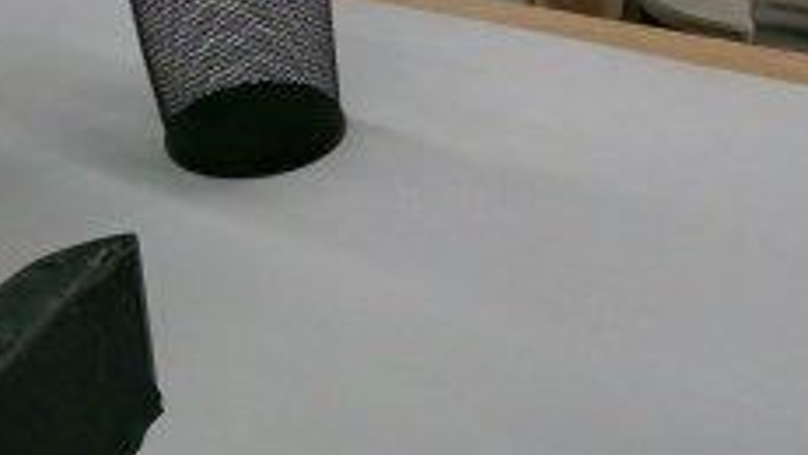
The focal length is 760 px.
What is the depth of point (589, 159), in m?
0.332
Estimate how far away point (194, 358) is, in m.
0.234
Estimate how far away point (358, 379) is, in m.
0.226
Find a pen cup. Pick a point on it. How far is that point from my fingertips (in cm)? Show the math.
Where the fingertips would meet: pixel (495, 271), depth: about 11.2 cm
Pen cup: pixel (232, 36), depth: about 29.2 cm
Ahead = object depth - fingertip depth = 29.2 - 11.2 = 18.0 cm
Right of the fingertips: about -8.6 cm
Down from the fingertips: about -7.7 cm
Distance = sqrt(ahead^2 + right^2 + down^2) = sqrt(18.0^2 + (-8.6)^2 + (-7.7)^2) = 21.4 cm
